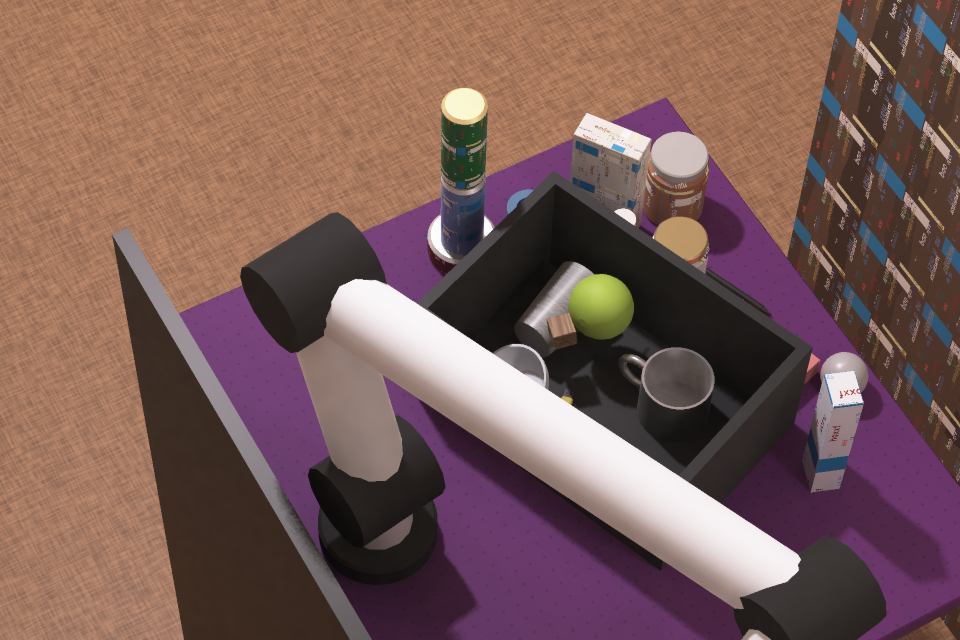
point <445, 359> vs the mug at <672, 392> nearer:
point <445, 359>
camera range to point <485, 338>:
3.08 metres
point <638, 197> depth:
3.09 metres
